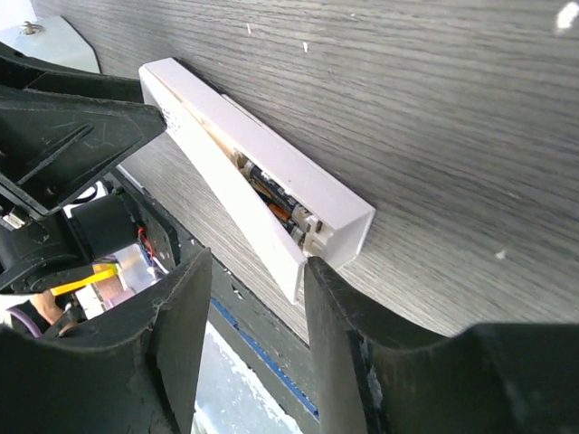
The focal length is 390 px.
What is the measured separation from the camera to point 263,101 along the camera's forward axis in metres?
0.176

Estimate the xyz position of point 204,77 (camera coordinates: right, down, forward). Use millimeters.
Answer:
(-46, -75, 208)

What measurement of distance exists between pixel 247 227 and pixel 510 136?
102 mm

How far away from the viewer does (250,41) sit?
0.166m

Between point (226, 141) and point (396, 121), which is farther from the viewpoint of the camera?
point (226, 141)

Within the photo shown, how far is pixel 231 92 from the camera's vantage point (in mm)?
194

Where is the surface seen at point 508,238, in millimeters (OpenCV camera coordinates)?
(61, 6, 113)

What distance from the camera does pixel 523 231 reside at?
0.359ft

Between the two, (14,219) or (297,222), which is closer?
(297,222)

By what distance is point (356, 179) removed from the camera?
0.493ft

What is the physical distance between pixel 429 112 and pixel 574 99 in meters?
0.035

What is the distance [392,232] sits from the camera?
148 millimetres

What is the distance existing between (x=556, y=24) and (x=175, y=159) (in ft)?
0.817

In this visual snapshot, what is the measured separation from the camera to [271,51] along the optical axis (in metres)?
0.158

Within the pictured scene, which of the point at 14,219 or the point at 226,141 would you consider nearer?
the point at 226,141

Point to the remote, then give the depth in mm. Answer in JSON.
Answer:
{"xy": [242, 136], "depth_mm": 169}

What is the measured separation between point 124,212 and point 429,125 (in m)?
0.359

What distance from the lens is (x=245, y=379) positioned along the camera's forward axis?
0.367 m
